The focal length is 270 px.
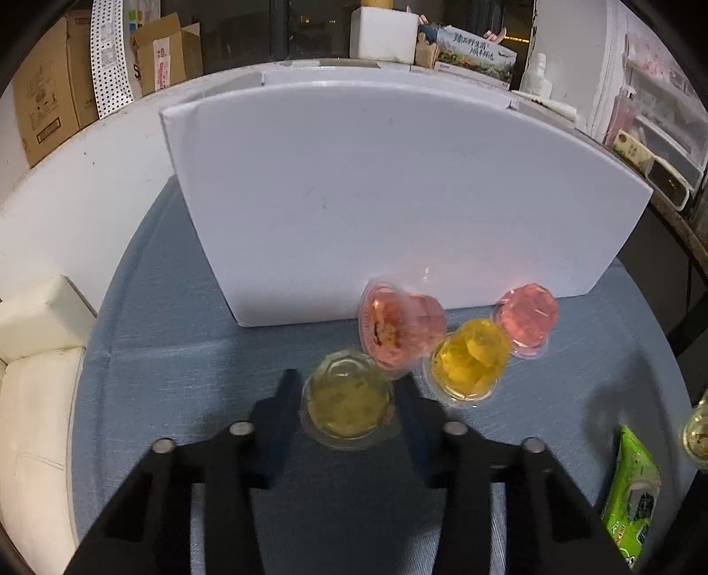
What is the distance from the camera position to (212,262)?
0.10 m

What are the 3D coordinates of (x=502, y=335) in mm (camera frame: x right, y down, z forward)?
(75, 14, 118)

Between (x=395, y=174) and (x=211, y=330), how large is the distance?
12.9 centimetres

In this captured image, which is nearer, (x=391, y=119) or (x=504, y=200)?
(x=391, y=119)

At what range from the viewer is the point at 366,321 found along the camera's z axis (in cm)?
12.4

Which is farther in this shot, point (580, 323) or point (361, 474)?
point (580, 323)

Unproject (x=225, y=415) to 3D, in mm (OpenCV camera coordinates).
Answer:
(-61, 54, 117)

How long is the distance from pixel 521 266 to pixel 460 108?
102 mm

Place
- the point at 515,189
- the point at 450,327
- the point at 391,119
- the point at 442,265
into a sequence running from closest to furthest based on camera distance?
1. the point at 391,119
2. the point at 515,189
3. the point at 442,265
4. the point at 450,327

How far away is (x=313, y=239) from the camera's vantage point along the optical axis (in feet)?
0.34

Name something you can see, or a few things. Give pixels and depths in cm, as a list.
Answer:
- yellow jelly cup [471,358]: 11.4 cm
- blue counter [177,354]: 13.4 cm
- pale green jelly cup [348,398]: 11.2 cm
- white box [376,199]: 9.2 cm
- pink jelly cup [398,327]: 11.9 cm

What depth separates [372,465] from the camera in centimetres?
10.7

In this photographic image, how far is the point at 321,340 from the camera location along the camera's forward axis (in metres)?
0.14

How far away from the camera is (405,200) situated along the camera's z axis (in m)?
0.09

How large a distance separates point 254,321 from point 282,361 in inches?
1.06

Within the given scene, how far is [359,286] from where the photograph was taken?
13.0 centimetres

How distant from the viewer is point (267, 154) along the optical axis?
0.237ft

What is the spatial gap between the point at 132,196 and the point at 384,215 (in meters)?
0.46
